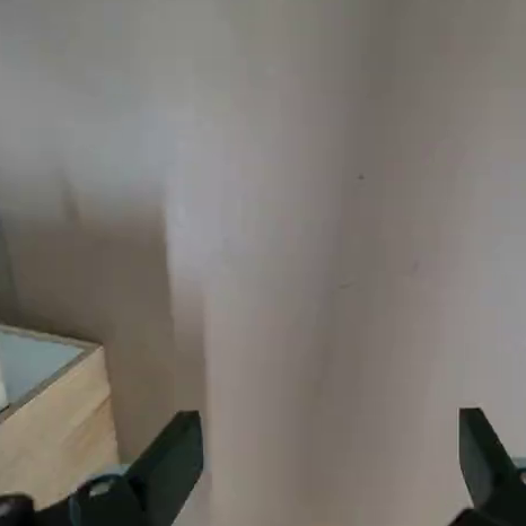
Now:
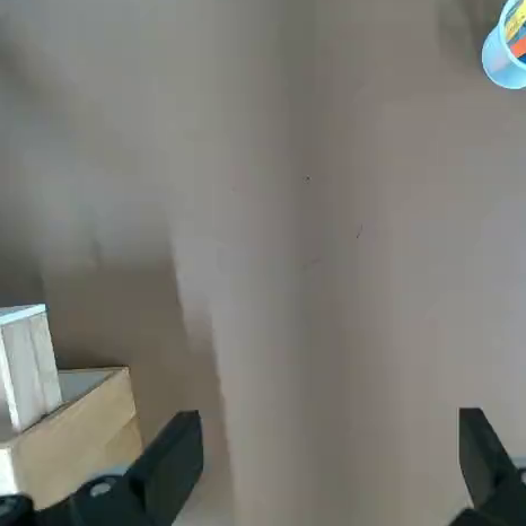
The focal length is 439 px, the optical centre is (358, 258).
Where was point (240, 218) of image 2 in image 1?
[258, 202]
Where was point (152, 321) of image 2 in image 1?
[136, 300]
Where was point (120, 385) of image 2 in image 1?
[94, 365]
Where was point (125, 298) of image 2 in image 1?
[104, 267]
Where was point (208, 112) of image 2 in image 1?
[230, 41]
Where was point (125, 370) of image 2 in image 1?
[100, 349]
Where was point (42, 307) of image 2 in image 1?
out of view
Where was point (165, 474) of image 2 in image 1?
on the gripper
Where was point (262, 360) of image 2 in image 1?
[262, 372]
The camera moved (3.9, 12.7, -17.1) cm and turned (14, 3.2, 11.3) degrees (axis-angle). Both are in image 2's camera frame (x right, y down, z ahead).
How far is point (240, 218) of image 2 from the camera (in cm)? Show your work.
Match in image 1: (258, 202)
Lens distortion: small
Without the rotation = (258, 202) rotated by (-14, -3.2, -11.3) degrees = (233, 333)
Parallax in y = 333 − 218 = 115 px
Pixels from centre = 333 − 258 = 75 px
Depth = (focal length × move down − pixels from centre × move ahead) ÷ parallax = (439 × 12.7 − 75 × (-17.1)) ÷ 115 = (5575.3 − (-1282.5)) ÷ 115 = 6857.8 ÷ 115 = 59.6 cm
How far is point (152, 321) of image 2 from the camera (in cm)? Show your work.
Match in image 1: (136, 300)
Lens distortion: small
Without the rotation = (136, 300) rotated by (-14, -3.2, -11.3) degrees = (112, 467)
Parallax in y = 467 − 321 = 146 px
Pixels from centre = 467 − 258 = 209 px
Depth = (focal length × move down − pixels from centre × move ahead) ÷ parallax = (439 × 12.7 − 209 × (-17.1)) ÷ 146 = (5575.3 − (-3573.9)) ÷ 146 = 9149.2 ÷ 146 = 62.7 cm
